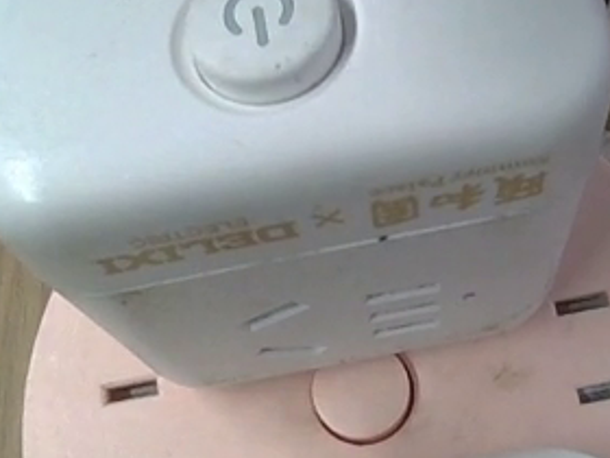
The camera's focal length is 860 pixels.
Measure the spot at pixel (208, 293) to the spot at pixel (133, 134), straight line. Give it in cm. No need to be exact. About 2 centimetres, straight-line.
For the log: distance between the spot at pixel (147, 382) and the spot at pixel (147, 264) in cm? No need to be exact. I'd say 6 centimetres.
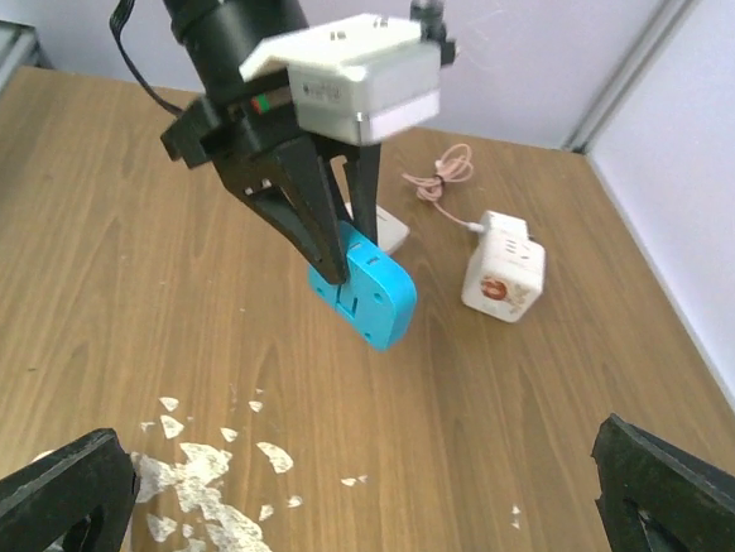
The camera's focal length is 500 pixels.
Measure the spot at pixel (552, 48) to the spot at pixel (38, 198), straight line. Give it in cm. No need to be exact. About 60 centimetres, straight-line.
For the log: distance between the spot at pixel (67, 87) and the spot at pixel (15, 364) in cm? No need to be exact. I'd say 33 centimetres.
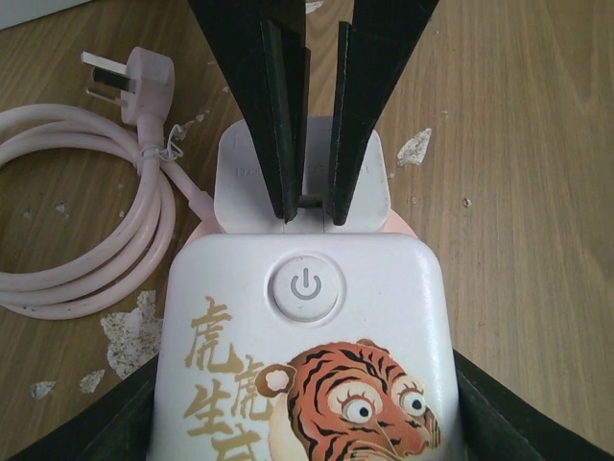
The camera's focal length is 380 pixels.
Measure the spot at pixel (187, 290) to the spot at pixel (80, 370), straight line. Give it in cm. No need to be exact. About 12 centimetres, straight-line.
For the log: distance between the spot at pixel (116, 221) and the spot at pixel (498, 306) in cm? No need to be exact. I'd say 19 centimetres.
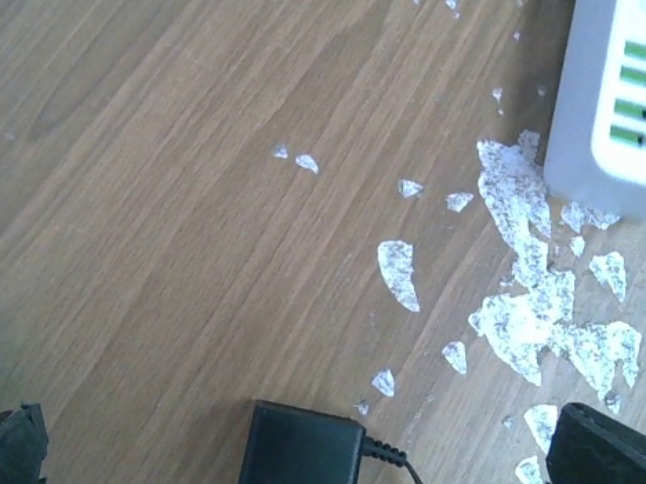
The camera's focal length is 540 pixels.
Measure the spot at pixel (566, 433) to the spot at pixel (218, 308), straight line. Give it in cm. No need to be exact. About 12 centimetres, straight-line.
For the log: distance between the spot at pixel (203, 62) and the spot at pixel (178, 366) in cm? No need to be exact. I'd say 11 centimetres.
